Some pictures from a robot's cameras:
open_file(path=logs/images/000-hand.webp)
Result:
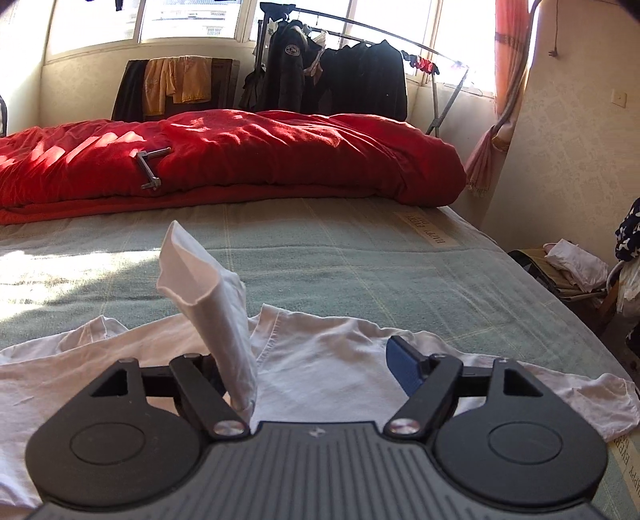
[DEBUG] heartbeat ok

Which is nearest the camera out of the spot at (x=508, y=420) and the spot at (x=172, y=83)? The spot at (x=508, y=420).
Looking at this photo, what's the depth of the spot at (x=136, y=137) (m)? About 0.568 m.
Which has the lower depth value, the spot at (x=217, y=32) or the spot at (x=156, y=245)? The spot at (x=156, y=245).
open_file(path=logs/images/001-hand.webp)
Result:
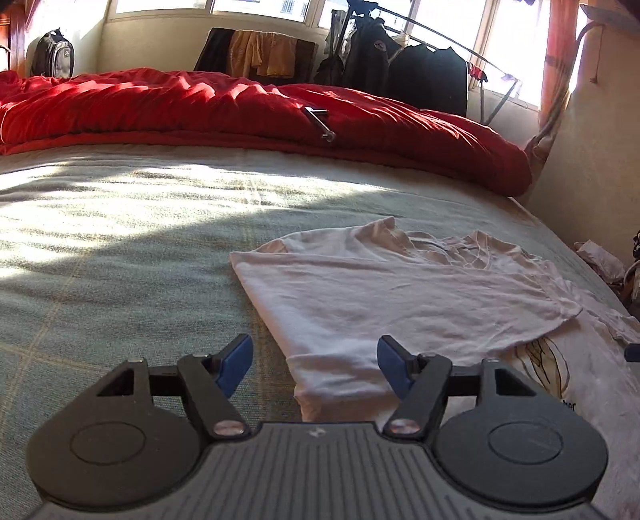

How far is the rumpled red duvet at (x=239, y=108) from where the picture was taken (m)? About 0.526 m.
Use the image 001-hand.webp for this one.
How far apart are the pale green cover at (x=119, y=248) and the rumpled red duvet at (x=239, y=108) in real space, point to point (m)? About 0.430 m.
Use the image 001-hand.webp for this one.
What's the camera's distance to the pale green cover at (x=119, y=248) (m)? About 0.226 m.
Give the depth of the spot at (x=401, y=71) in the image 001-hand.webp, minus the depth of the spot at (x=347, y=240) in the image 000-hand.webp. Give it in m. 1.207 m.
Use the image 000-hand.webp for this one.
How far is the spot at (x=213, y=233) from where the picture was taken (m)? About 0.431 m.
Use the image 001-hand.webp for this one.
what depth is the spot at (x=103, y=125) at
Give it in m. About 0.448 m.
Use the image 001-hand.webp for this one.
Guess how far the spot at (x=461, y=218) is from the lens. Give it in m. About 0.475 m.
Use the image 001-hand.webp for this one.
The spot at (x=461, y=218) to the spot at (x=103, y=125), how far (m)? About 0.727 m.
